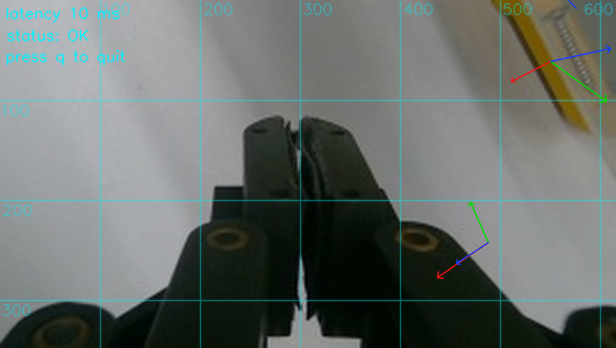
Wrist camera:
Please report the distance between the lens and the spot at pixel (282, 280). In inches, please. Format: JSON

{"result_in": 3.3}

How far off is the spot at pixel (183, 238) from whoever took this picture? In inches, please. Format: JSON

{"result_in": 9.1}

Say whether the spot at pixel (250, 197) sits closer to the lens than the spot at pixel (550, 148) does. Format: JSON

{"result": true}

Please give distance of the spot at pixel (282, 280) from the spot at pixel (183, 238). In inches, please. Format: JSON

{"result_in": 6.2}

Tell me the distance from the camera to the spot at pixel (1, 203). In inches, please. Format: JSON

{"result_in": 8.3}

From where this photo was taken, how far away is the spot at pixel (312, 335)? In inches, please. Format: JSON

{"result_in": 9.7}

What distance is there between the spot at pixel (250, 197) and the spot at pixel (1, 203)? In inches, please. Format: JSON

{"result_in": 7.2}

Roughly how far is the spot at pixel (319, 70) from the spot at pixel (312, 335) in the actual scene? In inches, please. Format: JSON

{"result_in": 5.1}

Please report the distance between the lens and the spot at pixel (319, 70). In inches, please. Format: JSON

{"result_in": 9.6}

